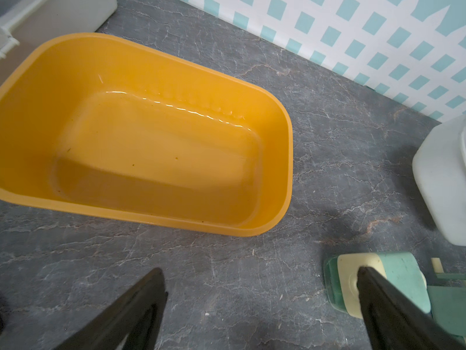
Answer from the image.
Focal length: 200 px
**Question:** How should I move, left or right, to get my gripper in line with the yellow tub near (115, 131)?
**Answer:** left

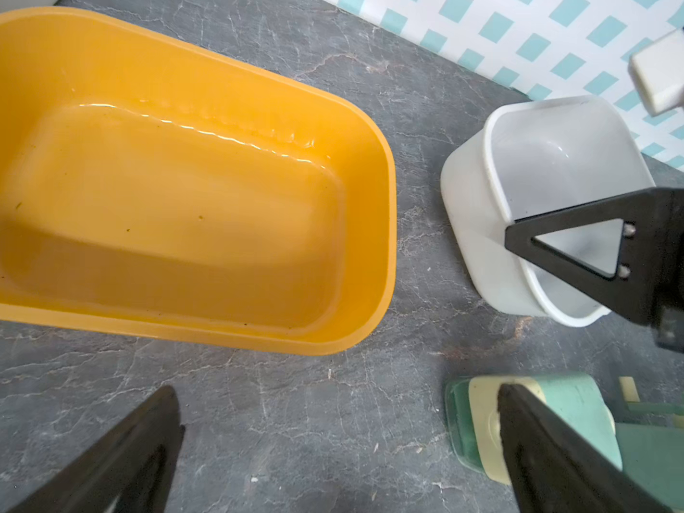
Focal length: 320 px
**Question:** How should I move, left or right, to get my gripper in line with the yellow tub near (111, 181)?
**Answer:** left

